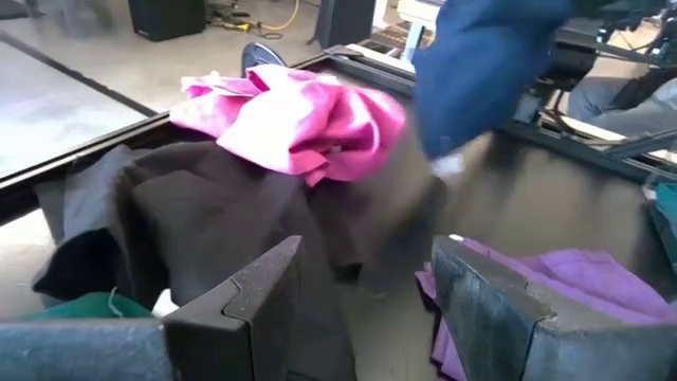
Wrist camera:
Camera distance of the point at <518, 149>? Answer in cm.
About 52.7 cm.

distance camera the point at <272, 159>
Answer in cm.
About 32.2 cm.

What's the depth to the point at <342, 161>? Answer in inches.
About 14.3 in.

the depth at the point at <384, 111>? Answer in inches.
About 14.4 in.

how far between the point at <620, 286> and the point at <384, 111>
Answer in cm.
About 27.7 cm.

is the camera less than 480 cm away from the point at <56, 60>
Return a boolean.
True

